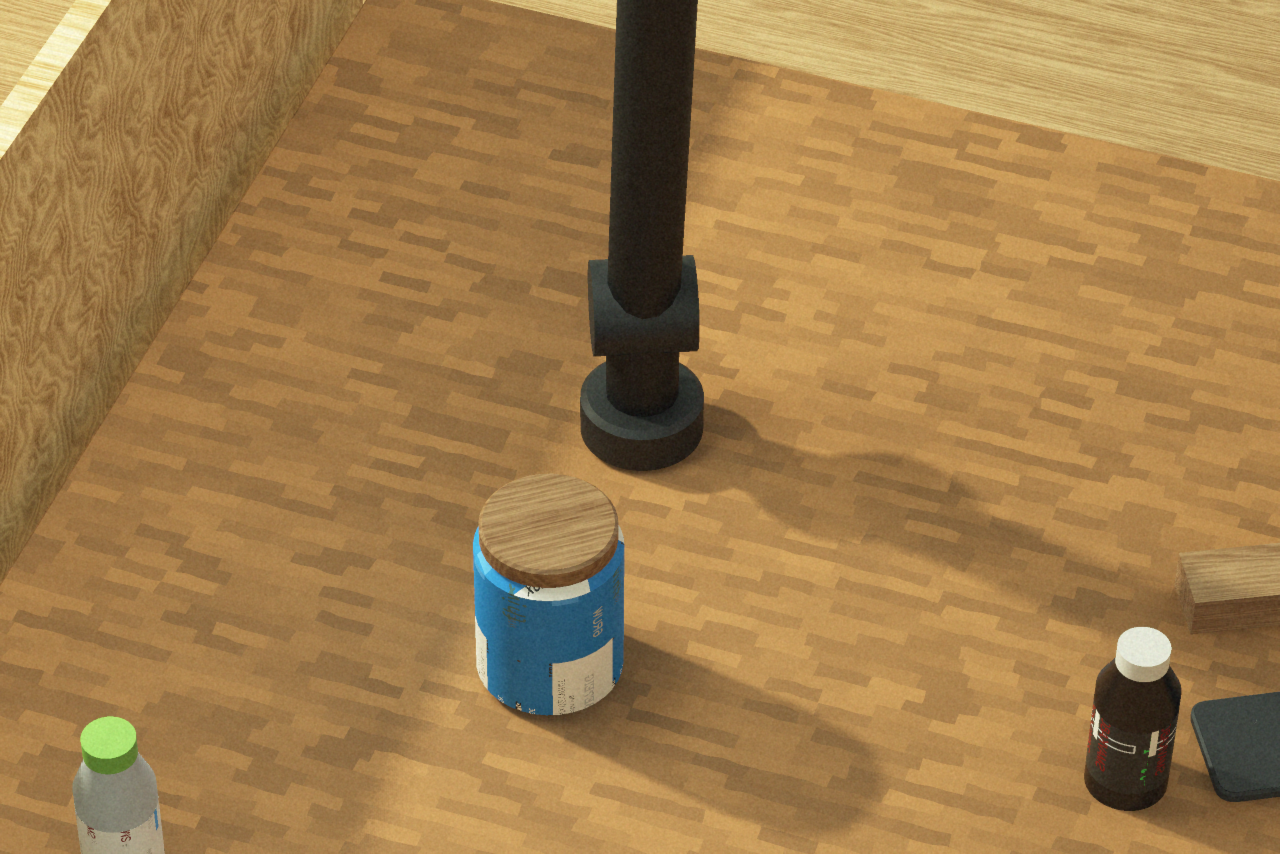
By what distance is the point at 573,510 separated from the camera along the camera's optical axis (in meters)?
2.37

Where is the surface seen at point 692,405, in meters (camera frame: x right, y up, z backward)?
(0.032, 0.013, -2.554)

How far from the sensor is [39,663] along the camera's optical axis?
2446 millimetres

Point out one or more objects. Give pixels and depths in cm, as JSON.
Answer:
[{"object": "bottle", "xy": [115, 793], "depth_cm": 224.1}]

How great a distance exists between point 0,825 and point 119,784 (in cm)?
14.9

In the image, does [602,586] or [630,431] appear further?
[630,431]

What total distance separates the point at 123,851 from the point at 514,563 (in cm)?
27.2

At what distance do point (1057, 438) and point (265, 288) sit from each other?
1.708ft

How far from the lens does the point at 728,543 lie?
252.0 centimetres

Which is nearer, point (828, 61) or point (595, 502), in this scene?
point (595, 502)

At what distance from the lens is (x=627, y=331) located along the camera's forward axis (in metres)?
2.49

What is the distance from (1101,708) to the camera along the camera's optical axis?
2329 mm

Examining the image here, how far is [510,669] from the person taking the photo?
2393 mm

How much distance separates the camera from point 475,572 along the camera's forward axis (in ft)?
7.79

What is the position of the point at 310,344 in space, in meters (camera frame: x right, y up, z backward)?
(-0.210, 0.053, -2.640)

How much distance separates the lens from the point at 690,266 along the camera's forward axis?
2494 millimetres

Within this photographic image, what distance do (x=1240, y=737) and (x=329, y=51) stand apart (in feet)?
2.87

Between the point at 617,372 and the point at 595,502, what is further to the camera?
the point at 617,372
